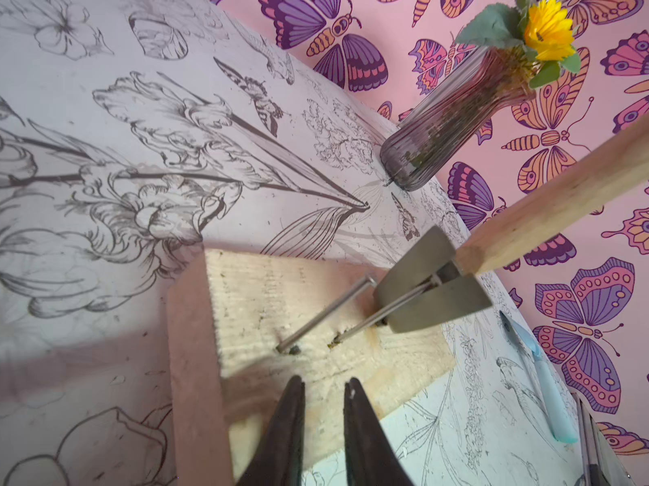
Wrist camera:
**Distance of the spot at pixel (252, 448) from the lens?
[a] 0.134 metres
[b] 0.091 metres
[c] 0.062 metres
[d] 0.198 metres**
b

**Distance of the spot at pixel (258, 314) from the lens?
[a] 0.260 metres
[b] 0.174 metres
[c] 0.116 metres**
c

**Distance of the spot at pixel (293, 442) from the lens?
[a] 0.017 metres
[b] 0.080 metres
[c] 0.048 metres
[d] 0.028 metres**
b

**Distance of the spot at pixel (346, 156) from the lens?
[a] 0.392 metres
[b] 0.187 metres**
a

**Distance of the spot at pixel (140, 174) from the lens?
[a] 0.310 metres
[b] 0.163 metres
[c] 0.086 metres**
b

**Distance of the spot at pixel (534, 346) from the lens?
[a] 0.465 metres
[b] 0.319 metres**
a

